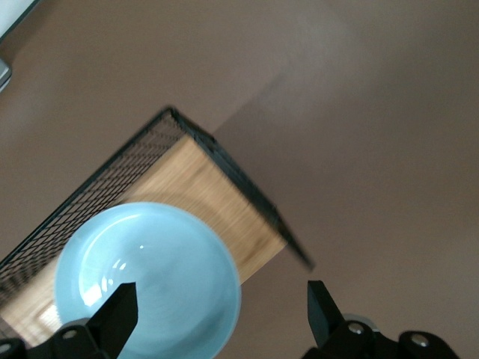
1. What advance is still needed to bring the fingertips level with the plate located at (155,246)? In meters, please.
Still 0.123 m.
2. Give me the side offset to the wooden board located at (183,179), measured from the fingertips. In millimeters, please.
About 45 mm left, I think.
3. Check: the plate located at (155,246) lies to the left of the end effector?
Yes
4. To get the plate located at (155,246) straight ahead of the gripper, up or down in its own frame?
You'd move down.
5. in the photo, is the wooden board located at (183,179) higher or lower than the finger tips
In the photo, the wooden board located at (183,179) appears higher than the finger tips.
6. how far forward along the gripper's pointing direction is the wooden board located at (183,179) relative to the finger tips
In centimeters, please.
13.2 cm forward.
